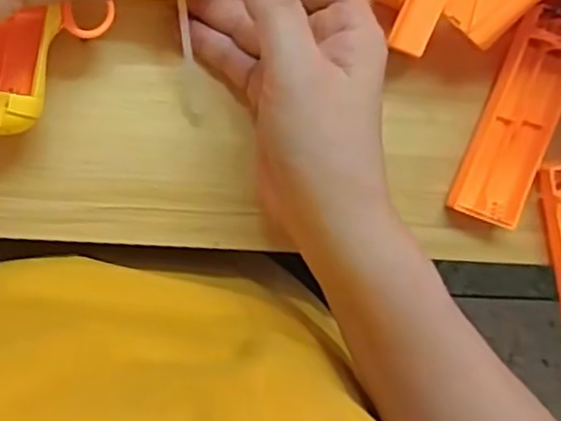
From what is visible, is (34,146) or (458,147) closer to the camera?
(34,146)

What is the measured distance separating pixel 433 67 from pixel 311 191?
125mm

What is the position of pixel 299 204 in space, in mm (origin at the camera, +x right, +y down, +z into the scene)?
(7, -3, 295)

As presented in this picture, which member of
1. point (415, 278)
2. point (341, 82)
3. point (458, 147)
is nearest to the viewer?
point (341, 82)

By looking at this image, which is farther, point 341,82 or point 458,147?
point 458,147

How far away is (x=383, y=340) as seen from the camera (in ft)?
1.054

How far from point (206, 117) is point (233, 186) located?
37 millimetres

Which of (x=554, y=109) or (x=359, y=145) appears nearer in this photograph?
(x=359, y=145)

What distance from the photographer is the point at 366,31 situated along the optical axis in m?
0.295

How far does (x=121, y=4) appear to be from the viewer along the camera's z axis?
327mm

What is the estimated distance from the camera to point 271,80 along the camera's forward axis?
0.904 feet

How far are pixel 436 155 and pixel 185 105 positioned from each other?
133mm

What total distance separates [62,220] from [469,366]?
0.636 ft

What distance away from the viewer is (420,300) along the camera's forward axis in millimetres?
311

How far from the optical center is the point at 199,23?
0.330 m

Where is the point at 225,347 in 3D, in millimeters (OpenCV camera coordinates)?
(-24, 58, 304)

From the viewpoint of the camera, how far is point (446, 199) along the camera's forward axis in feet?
1.266

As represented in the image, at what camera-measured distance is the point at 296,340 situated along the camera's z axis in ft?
1.129

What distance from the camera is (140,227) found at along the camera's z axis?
34.9 centimetres

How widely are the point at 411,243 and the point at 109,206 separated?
142 mm

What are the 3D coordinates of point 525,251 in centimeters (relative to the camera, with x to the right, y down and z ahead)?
(12.6, 2.0, 40.5)

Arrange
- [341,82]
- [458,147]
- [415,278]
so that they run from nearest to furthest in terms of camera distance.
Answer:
[341,82] < [415,278] < [458,147]

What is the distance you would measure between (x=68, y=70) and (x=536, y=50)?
23.7 centimetres
